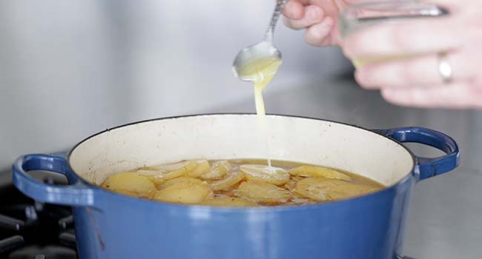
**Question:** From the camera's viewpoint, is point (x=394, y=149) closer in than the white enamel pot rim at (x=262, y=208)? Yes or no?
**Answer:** no

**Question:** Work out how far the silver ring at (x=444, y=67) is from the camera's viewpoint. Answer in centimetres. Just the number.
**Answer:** 68.8

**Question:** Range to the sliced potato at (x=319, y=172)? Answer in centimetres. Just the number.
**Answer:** 89.0

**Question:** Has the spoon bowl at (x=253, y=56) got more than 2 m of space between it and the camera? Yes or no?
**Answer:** no

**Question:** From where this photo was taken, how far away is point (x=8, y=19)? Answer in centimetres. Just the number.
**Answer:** 102.5

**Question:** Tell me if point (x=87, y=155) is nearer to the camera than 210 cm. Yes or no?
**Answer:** yes

